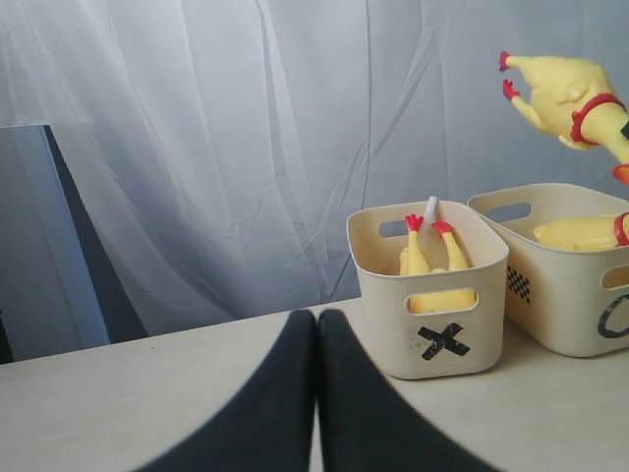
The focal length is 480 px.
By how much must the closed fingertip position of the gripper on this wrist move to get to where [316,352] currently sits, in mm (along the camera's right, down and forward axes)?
(-1, -5, -26)

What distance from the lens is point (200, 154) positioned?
0.85 m

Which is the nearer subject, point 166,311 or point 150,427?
point 150,427

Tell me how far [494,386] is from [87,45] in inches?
30.47

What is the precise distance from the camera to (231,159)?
0.85 m

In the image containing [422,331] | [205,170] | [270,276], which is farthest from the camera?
[270,276]

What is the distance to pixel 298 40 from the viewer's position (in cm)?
78.3

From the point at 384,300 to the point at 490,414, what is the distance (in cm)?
15.9

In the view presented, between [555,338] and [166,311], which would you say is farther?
[166,311]

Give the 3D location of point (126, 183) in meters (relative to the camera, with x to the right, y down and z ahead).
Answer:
(-0.341, -0.056, 0.887)

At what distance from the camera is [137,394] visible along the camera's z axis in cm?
61.8

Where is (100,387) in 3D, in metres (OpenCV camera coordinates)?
(-0.279, 0.228, 0.641)

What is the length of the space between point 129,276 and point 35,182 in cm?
24.4

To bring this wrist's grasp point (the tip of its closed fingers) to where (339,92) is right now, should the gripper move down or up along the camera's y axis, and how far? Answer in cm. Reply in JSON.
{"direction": "up", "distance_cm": 23.6}

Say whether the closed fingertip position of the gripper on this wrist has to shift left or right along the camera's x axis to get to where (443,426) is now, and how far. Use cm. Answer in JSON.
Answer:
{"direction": "right", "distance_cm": 13.3}

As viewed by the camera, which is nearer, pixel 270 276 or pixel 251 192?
pixel 251 192

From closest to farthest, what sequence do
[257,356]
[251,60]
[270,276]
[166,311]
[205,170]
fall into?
[257,356] < [251,60] < [205,170] < [270,276] < [166,311]

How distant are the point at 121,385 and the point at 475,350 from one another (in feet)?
1.48

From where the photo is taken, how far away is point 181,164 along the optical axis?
860 mm

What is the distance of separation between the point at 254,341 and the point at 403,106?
463 millimetres

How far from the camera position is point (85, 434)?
22.08 inches

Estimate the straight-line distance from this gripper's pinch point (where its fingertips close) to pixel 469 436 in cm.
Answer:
44.5

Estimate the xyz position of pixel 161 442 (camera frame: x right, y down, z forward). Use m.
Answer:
(-0.165, 0.250, 0.534)

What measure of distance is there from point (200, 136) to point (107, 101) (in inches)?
6.38

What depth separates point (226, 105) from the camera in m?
0.82

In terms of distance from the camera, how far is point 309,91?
2.665 feet

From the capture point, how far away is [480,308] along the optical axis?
0.54m
